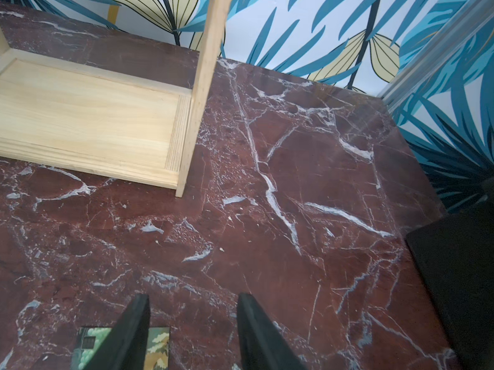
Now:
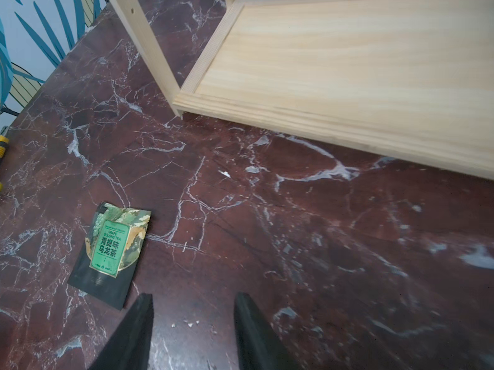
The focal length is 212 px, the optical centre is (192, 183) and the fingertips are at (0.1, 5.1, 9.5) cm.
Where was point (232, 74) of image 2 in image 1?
out of view
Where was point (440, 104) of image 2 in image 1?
[131, 146]
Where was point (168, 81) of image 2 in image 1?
out of view
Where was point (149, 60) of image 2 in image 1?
out of view
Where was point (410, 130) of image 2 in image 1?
[116, 160]
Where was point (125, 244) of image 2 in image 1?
out of view
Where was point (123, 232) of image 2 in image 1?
out of view
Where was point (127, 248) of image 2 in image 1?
out of view
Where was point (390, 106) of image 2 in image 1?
[108, 146]
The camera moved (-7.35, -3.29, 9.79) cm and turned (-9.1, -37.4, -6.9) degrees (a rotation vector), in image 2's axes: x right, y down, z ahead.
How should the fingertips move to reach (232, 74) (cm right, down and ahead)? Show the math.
Match in image 1: out of view, so can't triangulate
Depth by eye ≈ 24.2 cm
Right of the camera ≈ 4.6 cm
Down from the camera ≈ -11.7 cm
From the fingertips = (right, down, depth) − fingertips = (4.6, -11.7, 24.2) − (0.1, 5.1, 9.5) = (4.5, -16.8, 14.7) cm
Would the fingertips close on that exact spot? no
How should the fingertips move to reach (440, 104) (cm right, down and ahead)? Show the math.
Match in image 1: (131, 146)
Lens distortion: small
With the camera's turn undone = (131, 146) rotated by (9.1, 37.4, 6.9) degrees = (283, 108)
Parallax in x = 283 − 440 = -157 px
Pixels from centre = 283 − 192 = 91 px
Depth = (focal length × move right − pixels from centre × move ahead) ÷ parallax = (212 × (-7.35) − 91 × 9.79) ÷ (-157) = (-1558.2 − 890.89) ÷ (-157) = -2449.09 ÷ (-157) = 15.6 cm
Right of the camera ≈ 18.4 cm
Down from the camera ≈ -5.4 cm
From the fingertips = (right, down, depth) − fingertips = (18.4, -5.4, 15.6) − (0.1, 5.1, 9.5) = (18.3, -10.5, 6.1) cm
Would the fingertips close on that exact spot? no
